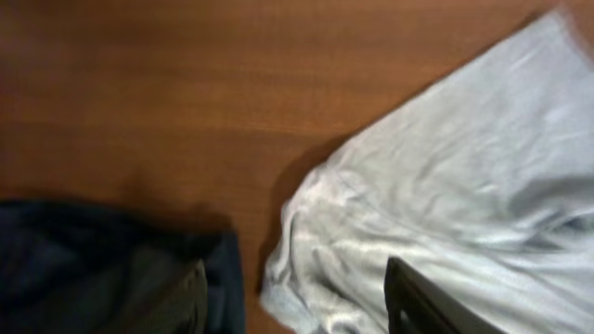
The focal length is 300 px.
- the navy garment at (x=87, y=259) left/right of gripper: Left.
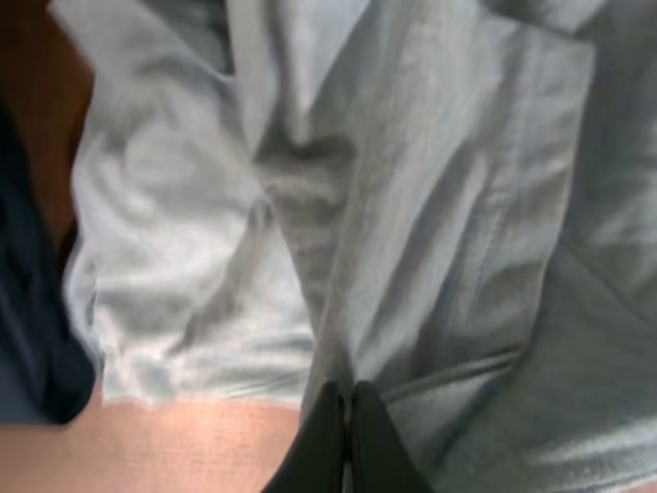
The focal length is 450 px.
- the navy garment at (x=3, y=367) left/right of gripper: Left.
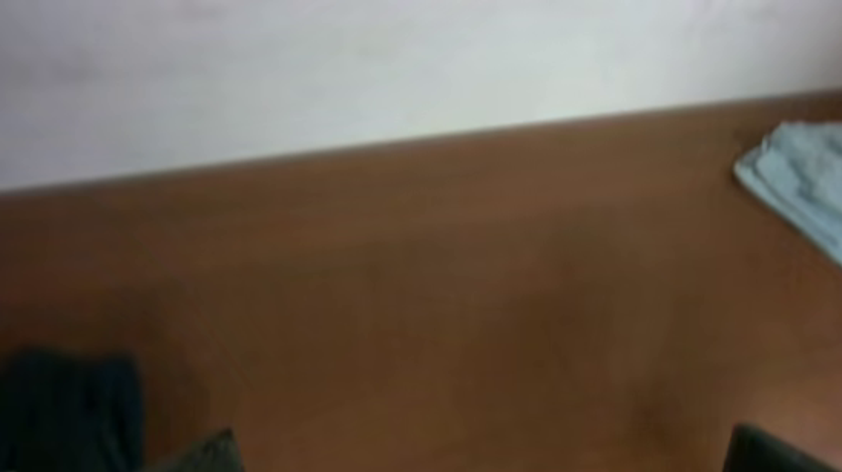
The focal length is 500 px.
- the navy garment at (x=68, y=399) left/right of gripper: Left.
